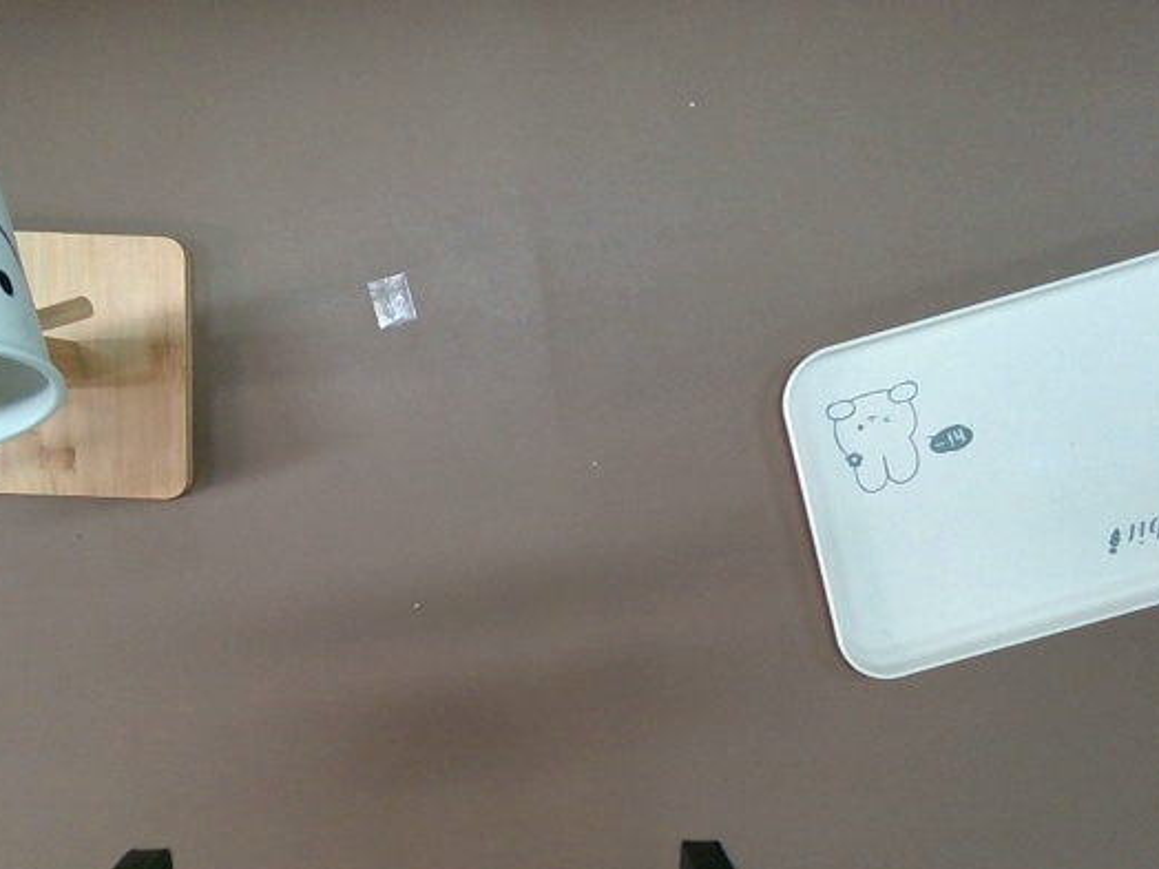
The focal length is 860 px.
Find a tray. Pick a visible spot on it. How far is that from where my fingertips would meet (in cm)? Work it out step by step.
Where the fingertips would meet: pixel (433, 864), depth: about 16.4 cm
Tray: pixel (994, 447), depth: about 54.6 cm
Ahead = object depth - fingertip depth = 54.6 - 16.4 = 38.2 cm
Right of the fingertips: about 33.6 cm
Down from the fingertips: about -12.2 cm
Total distance = sqrt(ahead^2 + right^2 + down^2) = sqrt(38.2^2 + 33.6^2 + (-12.2)^2) = 52.3 cm
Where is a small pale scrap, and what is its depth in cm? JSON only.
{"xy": [388, 292], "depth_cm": 53.1}
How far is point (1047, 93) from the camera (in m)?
0.518
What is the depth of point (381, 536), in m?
0.553
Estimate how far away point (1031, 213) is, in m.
0.527
